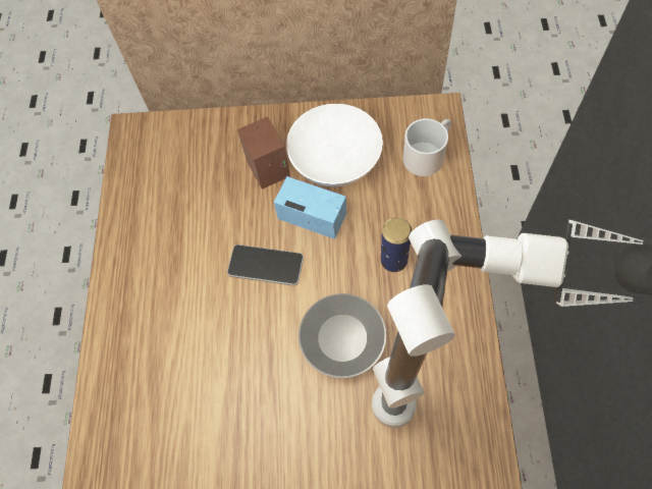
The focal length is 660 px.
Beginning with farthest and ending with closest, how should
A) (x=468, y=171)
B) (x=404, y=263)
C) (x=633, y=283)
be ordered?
(x=468, y=171)
(x=404, y=263)
(x=633, y=283)

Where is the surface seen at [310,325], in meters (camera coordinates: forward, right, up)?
(1.221, -0.029, -0.150)

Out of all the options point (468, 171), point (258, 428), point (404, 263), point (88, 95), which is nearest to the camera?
point (258, 428)

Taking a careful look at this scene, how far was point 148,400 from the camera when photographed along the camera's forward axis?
119.0 centimetres

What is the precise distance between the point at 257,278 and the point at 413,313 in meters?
0.583

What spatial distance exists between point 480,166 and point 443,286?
1600 mm

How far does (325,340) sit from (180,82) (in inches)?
33.80

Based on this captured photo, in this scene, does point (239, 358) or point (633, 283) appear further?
point (239, 358)

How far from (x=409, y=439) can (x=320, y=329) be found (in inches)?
9.94

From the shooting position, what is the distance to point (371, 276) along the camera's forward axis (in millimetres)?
1273

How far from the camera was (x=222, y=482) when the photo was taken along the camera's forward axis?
44.17 inches

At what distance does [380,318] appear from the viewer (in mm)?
1211

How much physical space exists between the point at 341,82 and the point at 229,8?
369 mm

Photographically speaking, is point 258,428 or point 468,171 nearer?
point 258,428

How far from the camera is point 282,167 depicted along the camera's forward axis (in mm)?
1338

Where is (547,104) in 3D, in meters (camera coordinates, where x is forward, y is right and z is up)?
(2.442, 0.823, 0.520)

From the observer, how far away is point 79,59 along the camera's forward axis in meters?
2.657

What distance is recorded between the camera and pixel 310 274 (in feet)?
4.203

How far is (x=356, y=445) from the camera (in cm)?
113.7

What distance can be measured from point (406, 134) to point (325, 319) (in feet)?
1.335

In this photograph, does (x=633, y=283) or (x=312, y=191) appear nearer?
(x=633, y=283)

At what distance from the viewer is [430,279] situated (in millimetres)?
816

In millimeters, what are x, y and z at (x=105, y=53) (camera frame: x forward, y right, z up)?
(2664, -893, 774)
